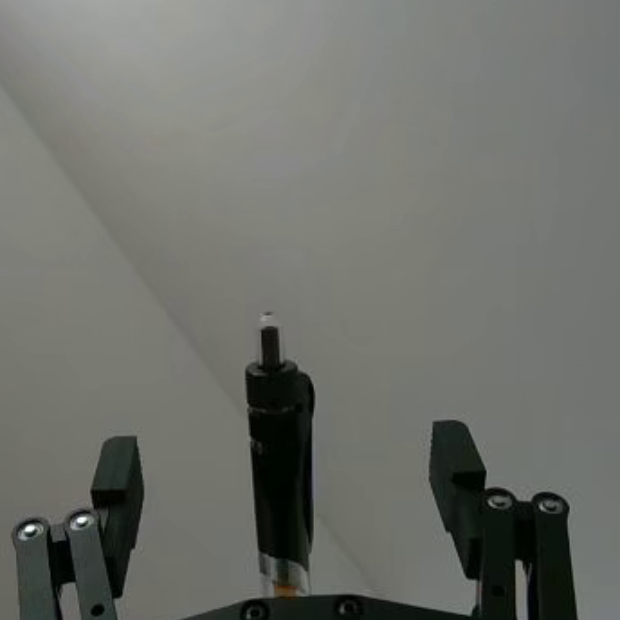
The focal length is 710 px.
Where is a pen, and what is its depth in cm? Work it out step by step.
Pixel: (278, 474)
Opposite edges: (251, 455), (312, 455)
Apparent size = 312 - 251 = 61 px
Real size: about 1.4 cm
Distance = focal length * real size / apparent size = 710 * 1.4 / 61 = 16.3 cm
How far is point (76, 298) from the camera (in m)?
0.881
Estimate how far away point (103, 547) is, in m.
0.143
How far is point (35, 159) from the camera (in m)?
0.905
